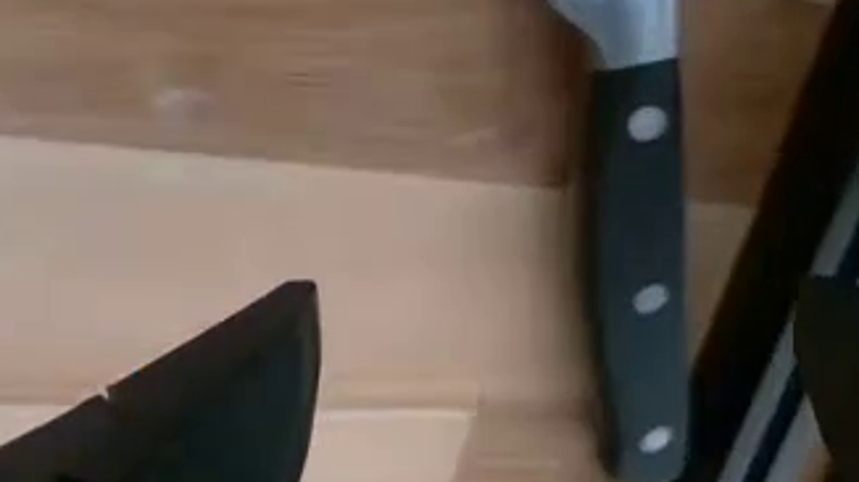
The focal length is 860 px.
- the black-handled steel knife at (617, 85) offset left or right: Right 1.3 cm.
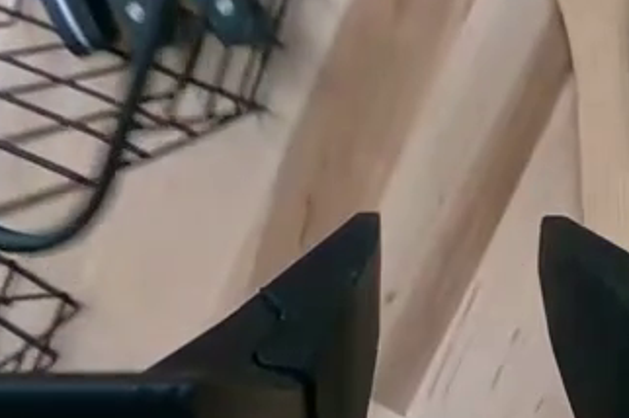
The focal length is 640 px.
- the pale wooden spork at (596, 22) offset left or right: Right 6.0 cm.
